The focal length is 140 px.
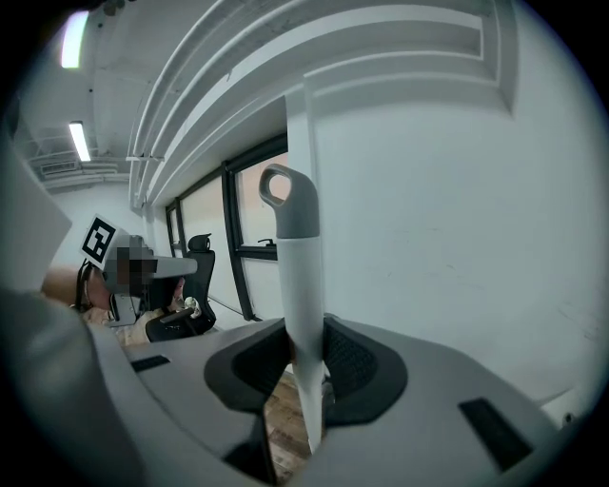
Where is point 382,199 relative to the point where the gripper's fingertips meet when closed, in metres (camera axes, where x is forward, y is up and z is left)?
(0.383, 0.234, -0.292)

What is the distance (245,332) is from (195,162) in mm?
1633

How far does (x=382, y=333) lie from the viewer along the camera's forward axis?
0.07 meters

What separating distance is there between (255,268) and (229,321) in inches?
32.13

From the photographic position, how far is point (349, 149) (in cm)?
50.3

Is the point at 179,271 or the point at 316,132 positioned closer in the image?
the point at 179,271

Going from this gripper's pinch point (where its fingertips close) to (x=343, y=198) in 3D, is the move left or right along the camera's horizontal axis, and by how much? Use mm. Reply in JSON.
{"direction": "right", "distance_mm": 157}

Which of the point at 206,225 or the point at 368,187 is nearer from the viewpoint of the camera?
the point at 368,187

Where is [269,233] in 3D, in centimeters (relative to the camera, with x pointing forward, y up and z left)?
(117.3, 11.5, 30.5)

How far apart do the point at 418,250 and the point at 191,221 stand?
8.790ft

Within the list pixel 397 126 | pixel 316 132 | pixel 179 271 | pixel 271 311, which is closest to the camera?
pixel 179 271

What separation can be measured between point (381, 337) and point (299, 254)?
0.07 m

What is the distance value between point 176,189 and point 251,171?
155.3 centimetres

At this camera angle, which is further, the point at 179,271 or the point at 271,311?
the point at 271,311

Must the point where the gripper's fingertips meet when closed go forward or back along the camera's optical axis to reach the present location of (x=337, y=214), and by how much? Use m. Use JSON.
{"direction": "forward", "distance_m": 0.476}

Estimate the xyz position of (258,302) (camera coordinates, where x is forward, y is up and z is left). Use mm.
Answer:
(1441, -597, 513)

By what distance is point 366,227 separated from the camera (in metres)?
0.54

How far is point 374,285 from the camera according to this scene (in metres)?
0.56

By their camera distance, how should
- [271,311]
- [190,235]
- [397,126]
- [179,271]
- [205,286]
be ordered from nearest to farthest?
[179,271]
[397,126]
[205,286]
[271,311]
[190,235]

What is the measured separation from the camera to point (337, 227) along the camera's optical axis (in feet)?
1.95

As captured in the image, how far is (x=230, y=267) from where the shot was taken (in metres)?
1.54

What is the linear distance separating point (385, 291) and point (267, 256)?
2.974 ft

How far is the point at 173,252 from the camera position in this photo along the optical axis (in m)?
2.64

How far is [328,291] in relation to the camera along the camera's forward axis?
26.44 inches

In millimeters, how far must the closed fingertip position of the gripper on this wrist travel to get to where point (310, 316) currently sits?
27

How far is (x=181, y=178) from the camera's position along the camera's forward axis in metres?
1.30

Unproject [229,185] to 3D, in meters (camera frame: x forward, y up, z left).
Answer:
(1.226, 0.591, 0.736)
